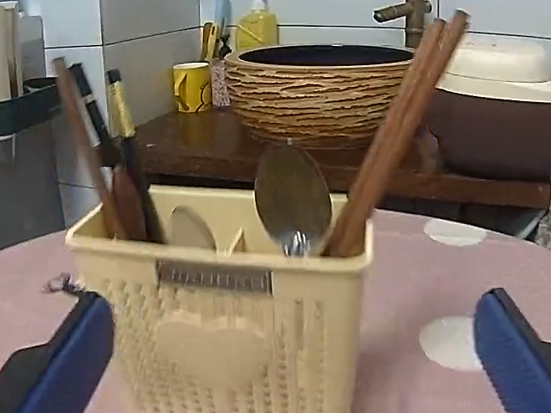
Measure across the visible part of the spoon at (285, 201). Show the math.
Physical size ~ 3.5 cm
Edges: (257, 206), (329, 194)
Apparent size = sqrt((329 - 257)**2 + (206 - 194)**2) = 73 px
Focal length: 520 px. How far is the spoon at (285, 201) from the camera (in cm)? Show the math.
Depth = focal length * physical size / apparent size = 520 * 3.5 / 73 = 24.9 cm
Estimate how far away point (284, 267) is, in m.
0.206
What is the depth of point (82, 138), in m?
0.257
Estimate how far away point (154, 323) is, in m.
0.231
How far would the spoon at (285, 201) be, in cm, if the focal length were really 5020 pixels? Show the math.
Depth = focal length * physical size / apparent size = 5020 * 3.5 / 73 = 240.7 cm
